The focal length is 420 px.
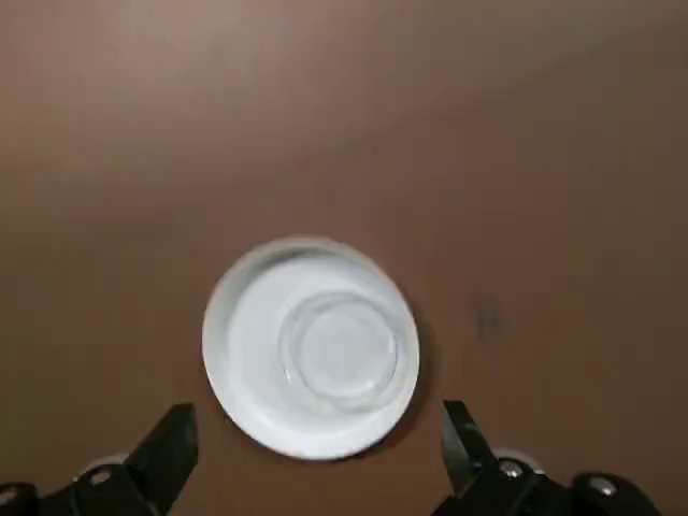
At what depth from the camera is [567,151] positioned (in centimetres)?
31.5

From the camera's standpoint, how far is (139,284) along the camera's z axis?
15.39 inches

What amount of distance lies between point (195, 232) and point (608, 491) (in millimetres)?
354

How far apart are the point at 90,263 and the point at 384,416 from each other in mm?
310

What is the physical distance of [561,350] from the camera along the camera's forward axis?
0.330 m

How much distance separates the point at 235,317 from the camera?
14.64 inches

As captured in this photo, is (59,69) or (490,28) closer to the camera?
(490,28)

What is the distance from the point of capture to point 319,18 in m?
0.338

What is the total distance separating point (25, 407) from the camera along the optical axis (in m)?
0.428

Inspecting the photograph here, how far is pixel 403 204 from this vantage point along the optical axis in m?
0.341

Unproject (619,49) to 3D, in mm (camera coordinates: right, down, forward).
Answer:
(201, -154, 302)

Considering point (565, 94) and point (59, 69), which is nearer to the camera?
point (565, 94)

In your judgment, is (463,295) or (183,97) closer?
(463,295)

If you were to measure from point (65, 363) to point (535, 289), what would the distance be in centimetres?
44.8

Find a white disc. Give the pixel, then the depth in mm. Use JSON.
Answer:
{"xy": [242, 355], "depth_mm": 376}

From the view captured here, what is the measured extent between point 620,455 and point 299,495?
27.5cm

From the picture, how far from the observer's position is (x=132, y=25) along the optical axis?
367 mm

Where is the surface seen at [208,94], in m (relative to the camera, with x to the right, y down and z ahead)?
(-0.120, -0.145, 0.361)
